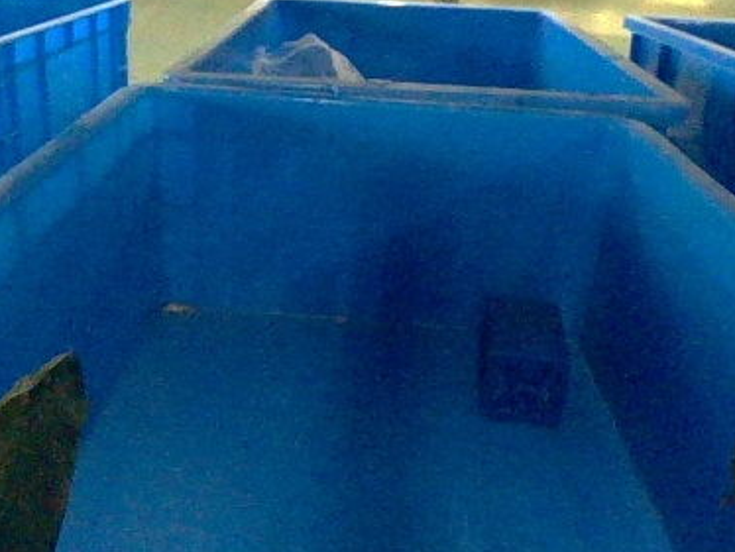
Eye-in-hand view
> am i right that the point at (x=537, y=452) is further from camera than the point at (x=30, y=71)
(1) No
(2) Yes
1
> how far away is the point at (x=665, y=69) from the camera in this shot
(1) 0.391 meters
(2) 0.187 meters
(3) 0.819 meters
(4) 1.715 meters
3
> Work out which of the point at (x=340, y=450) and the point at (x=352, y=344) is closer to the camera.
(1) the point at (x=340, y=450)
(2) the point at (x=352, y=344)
1
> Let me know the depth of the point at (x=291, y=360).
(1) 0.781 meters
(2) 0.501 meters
2
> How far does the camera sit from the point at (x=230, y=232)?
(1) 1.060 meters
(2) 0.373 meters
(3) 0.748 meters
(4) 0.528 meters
4
